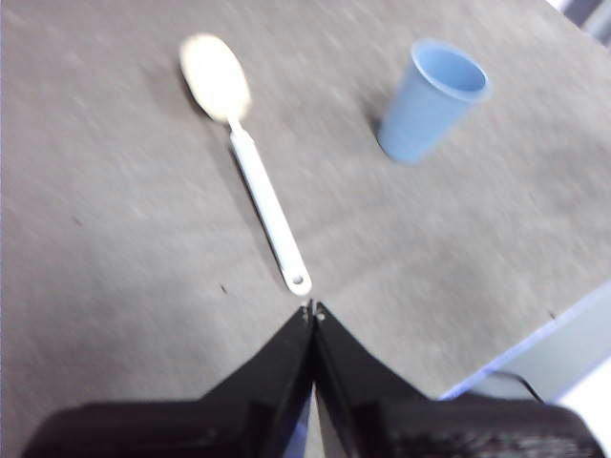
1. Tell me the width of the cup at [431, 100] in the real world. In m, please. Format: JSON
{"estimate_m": 0.073}
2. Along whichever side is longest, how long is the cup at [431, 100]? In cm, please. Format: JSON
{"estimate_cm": 13.3}
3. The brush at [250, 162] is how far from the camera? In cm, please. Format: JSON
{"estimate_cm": 39.2}
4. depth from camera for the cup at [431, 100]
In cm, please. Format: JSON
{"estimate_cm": 43.2}
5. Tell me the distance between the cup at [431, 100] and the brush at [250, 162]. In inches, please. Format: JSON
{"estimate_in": 7.5}
